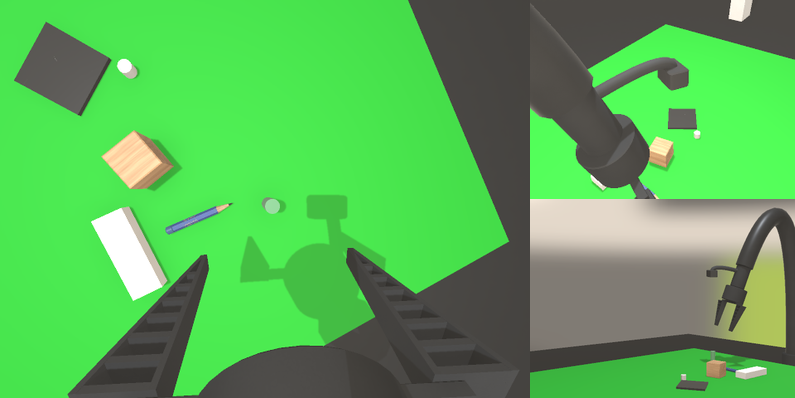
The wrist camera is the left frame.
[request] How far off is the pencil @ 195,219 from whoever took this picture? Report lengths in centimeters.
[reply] About 29 cm.
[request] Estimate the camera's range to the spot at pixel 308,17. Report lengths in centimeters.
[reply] About 30 cm.
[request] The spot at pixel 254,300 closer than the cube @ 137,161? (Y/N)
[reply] N.
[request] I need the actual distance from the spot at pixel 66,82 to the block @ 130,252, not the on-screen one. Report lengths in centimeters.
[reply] About 21 cm.
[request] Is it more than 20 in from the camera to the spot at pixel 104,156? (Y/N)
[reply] N.
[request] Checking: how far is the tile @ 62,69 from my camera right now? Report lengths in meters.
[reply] About 0.27 m.
